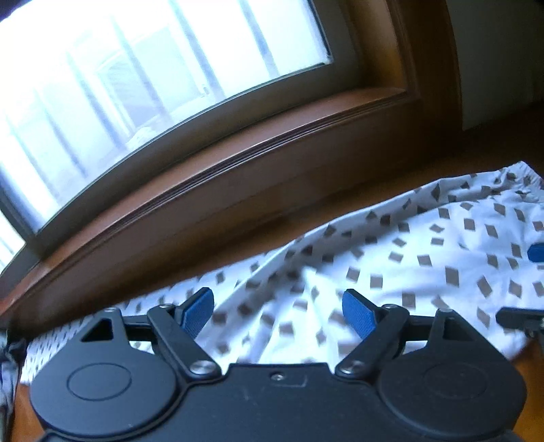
[INFO] depth at pixel (369, 350): 62 mm
[INFO] closer: pixel (396, 366) or pixel (390, 312): pixel (396, 366)
[INFO] less depth (pixel (120, 326) vs pixel (328, 423)): pixel (328, 423)
[INFO] pixel (252, 395) camera depth: 47 mm
[INFO] pixel (176, 364) camera depth: 57 mm
